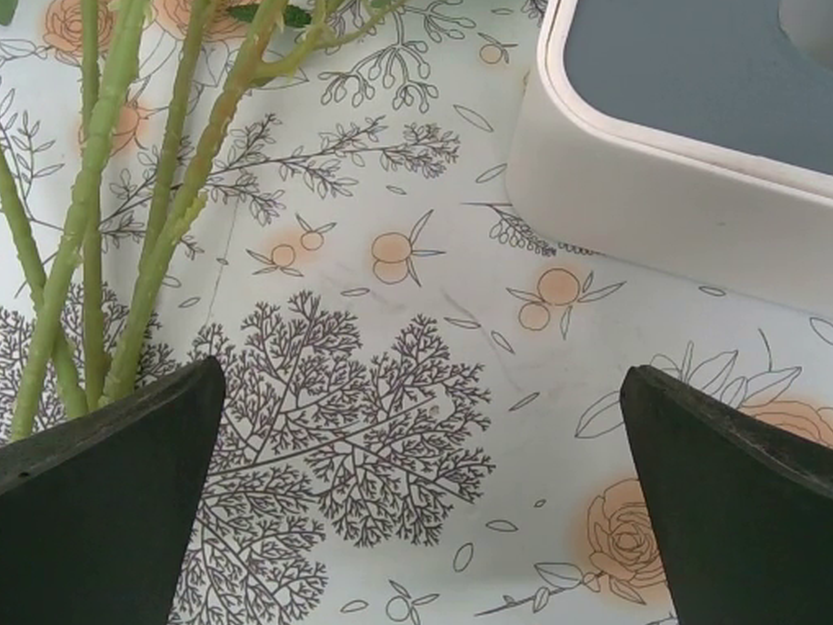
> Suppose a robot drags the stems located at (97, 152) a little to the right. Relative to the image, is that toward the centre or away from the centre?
toward the centre
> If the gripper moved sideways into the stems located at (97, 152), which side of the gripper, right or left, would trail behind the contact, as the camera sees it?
right
